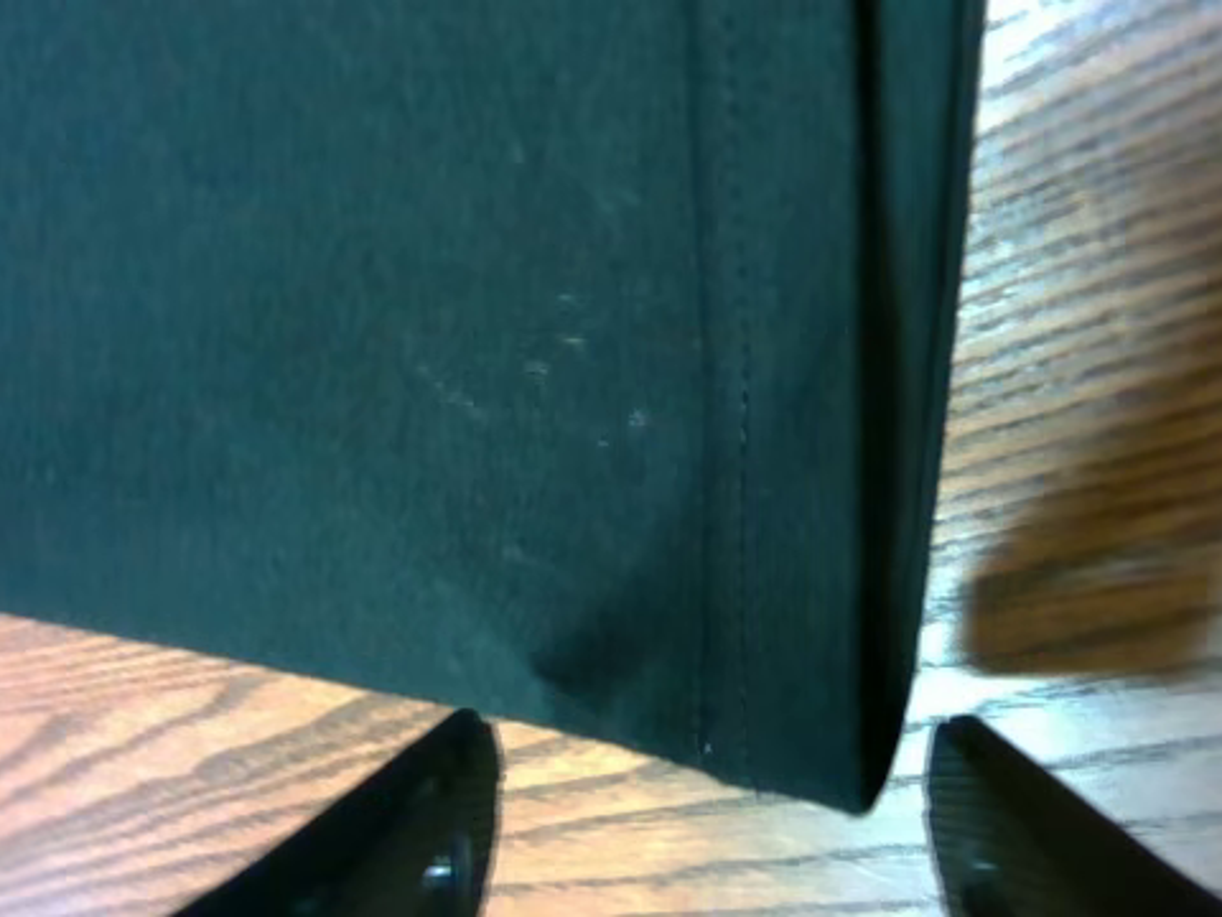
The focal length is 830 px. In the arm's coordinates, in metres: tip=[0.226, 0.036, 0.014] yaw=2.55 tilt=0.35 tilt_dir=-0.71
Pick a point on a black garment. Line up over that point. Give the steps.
Black garment: pixel (431, 294)
Where the gripper would land: (751, 675)
Offset right in the image ≈ -0.045 m
Offset up in the image ≈ 0.047 m
Image right, in the arm's axes = (cos(yaw), sin(yaw)) = (cos(2.55), sin(2.55)) = (-0.830, 0.558)
Image up, in the arm's axes = (-sin(yaw), cos(yaw)) = (-0.558, -0.830)
Move = offset right × image right + offset up × image up = -0.045 × (-0.830, 0.558) + 0.047 × (-0.558, -0.830) = (0.011, -0.064) m
New position = tip + move = (0.226, 0.036) + (0.011, -0.064) = (0.237, -0.028) m
Distance to move = √(0.011² + (-0.064)²) = 0.065 m
Already lined up (within 0.02 m)? 0.065 ≥ 0.02, so no
